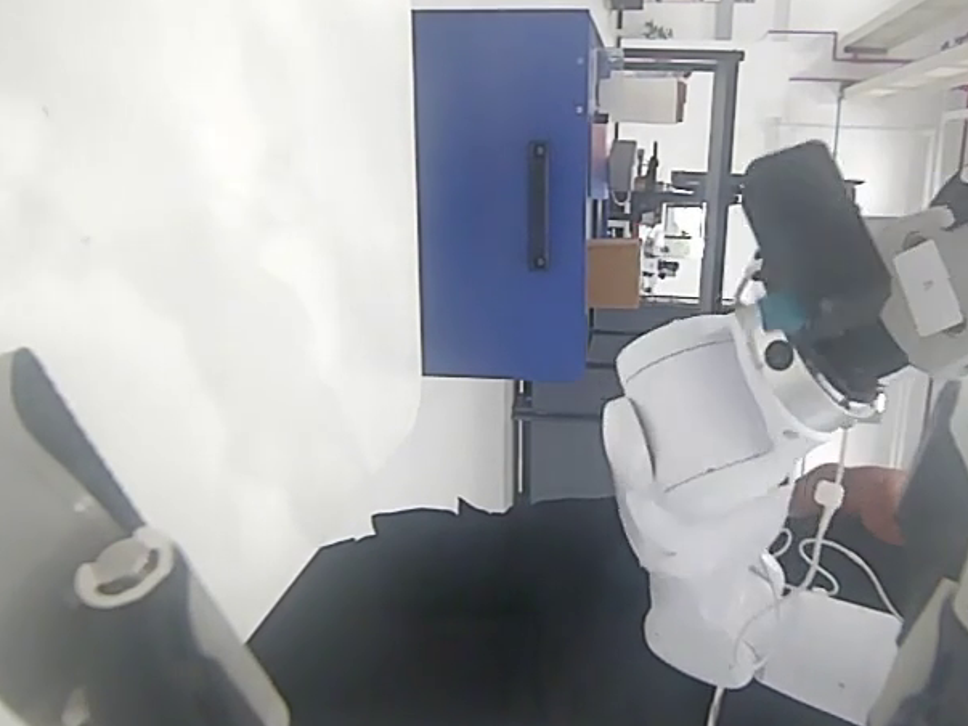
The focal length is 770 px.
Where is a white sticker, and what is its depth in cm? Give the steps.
Pixel: (925, 281)
Edges: (912, 248), (942, 331)
Apparent size = √((942 − 912)² + (331 − 248)²) = 88 px
Actual size ≈ 3.9 cm
Depth = focal length × actual size ÷ apparent size = 770 × 3.9 ÷ 88 = 34.1 cm
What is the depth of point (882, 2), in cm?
784.6
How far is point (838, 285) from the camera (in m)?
0.30
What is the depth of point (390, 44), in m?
0.62
